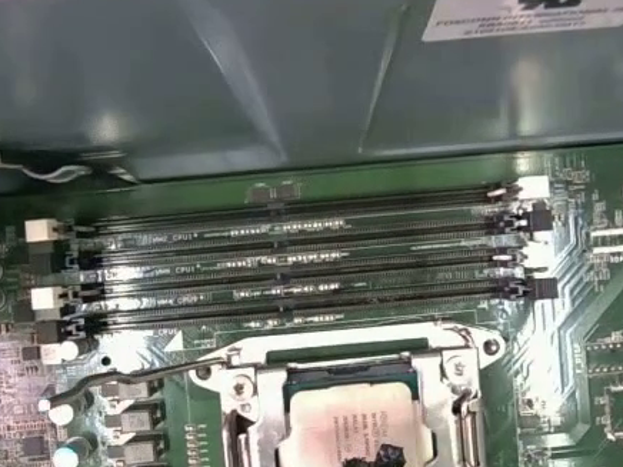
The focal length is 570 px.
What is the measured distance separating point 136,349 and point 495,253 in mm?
122

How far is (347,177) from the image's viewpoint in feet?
0.61

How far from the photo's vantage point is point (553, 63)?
10.0 cm

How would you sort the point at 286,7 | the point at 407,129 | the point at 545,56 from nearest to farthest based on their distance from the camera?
1. the point at 286,7
2. the point at 545,56
3. the point at 407,129

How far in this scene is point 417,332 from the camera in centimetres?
18.3

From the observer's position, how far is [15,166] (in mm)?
156

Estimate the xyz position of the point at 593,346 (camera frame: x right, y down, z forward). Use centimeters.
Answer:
(9.4, 3.8, 18.3)

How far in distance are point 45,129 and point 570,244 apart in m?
0.16

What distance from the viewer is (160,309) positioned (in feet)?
0.61

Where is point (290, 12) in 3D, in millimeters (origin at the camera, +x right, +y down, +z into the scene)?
(-3, -28, 74)

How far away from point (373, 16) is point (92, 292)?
0.463 feet

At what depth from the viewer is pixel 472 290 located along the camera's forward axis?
183 mm

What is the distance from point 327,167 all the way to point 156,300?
71 millimetres

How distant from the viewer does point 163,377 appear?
0.614ft

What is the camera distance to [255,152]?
16.5 centimetres

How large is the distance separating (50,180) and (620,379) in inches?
7.57

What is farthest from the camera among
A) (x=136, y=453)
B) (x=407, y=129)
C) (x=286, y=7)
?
(x=136, y=453)

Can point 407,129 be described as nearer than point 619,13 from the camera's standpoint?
No

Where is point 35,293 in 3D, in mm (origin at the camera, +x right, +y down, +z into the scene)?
(-83, 18, 171)

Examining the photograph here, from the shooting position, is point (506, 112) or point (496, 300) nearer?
point (506, 112)

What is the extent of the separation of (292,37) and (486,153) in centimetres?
11.6

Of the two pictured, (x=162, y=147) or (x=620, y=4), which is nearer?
(x=620, y=4)

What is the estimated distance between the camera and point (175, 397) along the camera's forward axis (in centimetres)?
18.7
